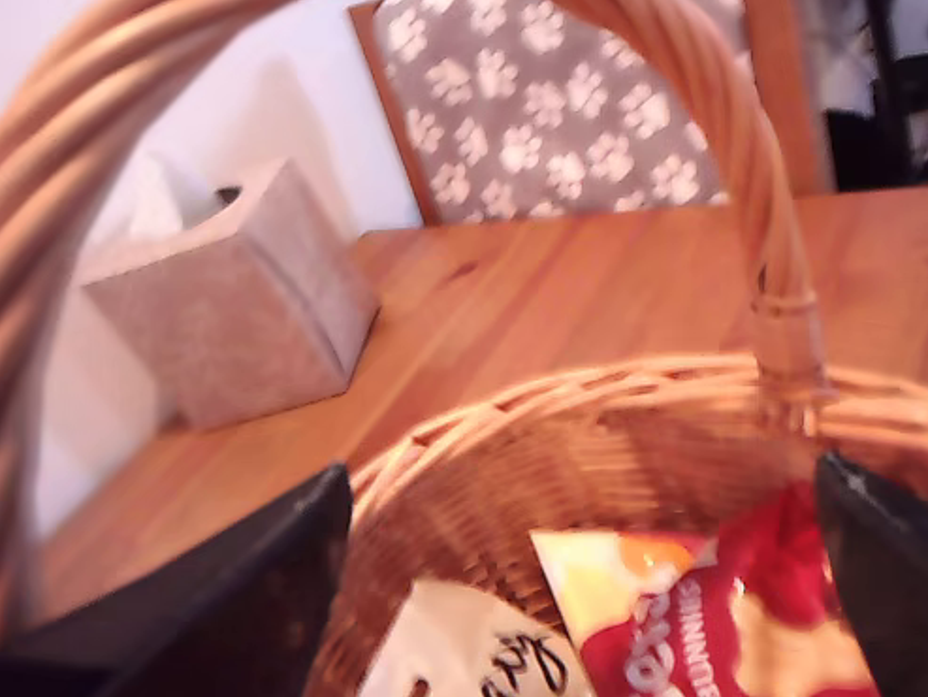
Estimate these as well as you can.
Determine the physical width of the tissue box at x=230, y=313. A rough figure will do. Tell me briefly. Roughly 142 mm.
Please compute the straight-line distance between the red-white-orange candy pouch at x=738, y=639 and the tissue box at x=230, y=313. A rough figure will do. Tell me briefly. It comes to 385 mm.
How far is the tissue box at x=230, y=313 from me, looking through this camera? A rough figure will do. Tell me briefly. 500 mm, roughly.
